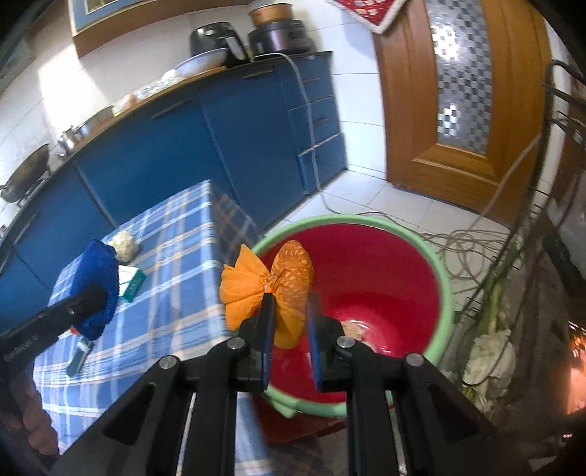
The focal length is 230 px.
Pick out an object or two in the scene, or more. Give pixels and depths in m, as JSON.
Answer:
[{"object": "crumpled orange wrapper", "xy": [271, 282], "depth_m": 0.131}]

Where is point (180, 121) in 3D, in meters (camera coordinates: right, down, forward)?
(-0.373, -0.409, 0.615)

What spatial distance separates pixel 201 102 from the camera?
634 mm

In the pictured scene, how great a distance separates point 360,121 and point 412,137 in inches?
13.28

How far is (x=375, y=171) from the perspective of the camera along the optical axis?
126.7 cm

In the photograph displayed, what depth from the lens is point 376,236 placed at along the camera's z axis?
0.286 m

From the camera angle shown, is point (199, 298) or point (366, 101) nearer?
point (199, 298)

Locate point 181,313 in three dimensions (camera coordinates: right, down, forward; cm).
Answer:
(-11.9, 7.8, 21.6)

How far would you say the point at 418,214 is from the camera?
0.992 m

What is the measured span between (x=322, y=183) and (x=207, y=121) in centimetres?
76.6

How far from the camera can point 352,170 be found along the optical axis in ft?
4.526

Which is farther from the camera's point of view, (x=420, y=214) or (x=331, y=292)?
(x=420, y=214)

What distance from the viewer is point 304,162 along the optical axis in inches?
43.75

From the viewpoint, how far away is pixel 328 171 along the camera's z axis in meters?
1.276

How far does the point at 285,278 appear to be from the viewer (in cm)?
12.5

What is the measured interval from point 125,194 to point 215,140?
383 mm

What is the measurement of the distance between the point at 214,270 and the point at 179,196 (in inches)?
10.87

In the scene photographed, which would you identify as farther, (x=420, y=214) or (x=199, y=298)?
(x=420, y=214)
